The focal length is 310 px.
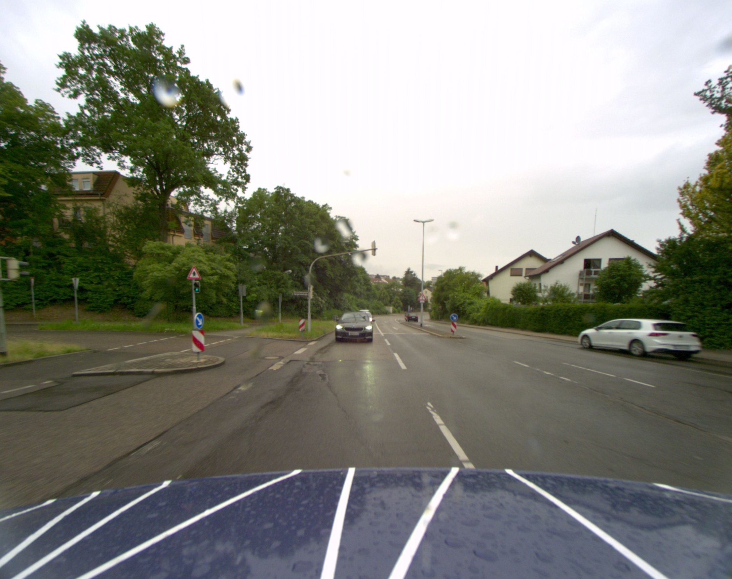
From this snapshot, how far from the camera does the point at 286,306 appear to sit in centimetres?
3673

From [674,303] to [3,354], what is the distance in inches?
996

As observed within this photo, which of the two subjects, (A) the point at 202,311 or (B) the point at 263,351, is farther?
(A) the point at 202,311

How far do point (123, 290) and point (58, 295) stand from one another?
12.7 ft

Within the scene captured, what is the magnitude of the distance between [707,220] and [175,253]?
26.5 m

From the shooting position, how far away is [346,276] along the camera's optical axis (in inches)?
1948

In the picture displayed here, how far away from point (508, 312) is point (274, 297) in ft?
81.5

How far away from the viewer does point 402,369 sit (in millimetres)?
8221

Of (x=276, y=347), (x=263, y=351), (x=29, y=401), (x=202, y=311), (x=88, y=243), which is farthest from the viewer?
(x=88, y=243)

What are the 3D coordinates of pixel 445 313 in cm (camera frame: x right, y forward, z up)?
(1550, 6158, -484)

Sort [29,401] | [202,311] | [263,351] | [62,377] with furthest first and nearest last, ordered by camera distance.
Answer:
[202,311] → [263,351] → [62,377] → [29,401]

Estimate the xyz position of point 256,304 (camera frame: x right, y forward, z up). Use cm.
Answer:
(-1176, 3208, -159)

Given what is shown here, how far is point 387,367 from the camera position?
342 inches

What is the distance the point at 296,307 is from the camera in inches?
1545

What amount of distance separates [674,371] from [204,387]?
1283 cm

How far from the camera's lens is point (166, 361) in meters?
8.85

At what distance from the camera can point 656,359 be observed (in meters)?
11.0

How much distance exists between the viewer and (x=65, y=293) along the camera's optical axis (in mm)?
21447

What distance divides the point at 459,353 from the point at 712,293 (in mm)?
11177

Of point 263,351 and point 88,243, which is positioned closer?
point 263,351

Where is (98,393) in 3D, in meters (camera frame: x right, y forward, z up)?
(-5.43, 5.79, -2.08)

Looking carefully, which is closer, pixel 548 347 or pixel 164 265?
pixel 548 347

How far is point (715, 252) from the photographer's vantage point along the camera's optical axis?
576 inches
